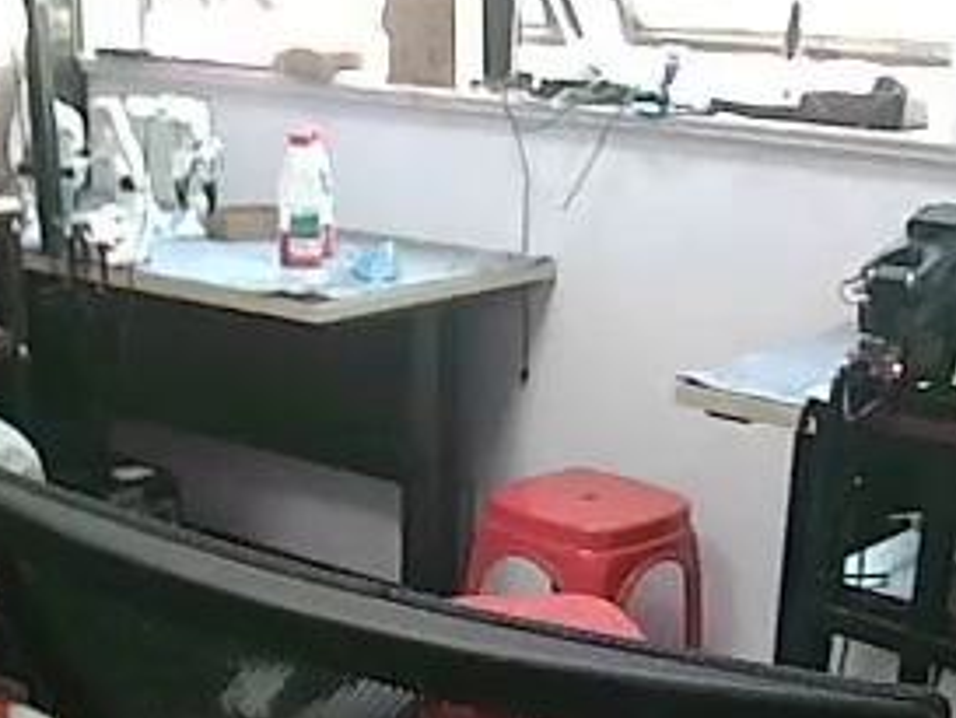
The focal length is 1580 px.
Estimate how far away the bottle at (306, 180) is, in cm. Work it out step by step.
Actual size ≈ 18.0 cm
Opposite edges: (306, 127), (306, 264)
Apparent size = 264 - 127 = 137 px
Depth = focal length * actual size / apparent size = 1580 * 18.0 / 137 = 207.6 cm
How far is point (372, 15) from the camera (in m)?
2.436
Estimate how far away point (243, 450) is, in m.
2.658
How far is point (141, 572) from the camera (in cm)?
61.2
